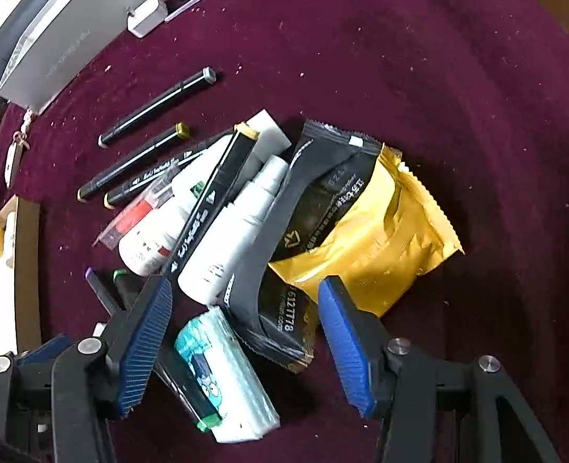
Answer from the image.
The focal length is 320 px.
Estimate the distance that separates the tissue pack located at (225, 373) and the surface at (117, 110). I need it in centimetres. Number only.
29.5
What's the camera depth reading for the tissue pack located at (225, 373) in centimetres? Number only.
15.9
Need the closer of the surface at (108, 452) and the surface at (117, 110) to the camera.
surface at (108, 452)
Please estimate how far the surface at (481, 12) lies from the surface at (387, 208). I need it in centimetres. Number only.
17.3
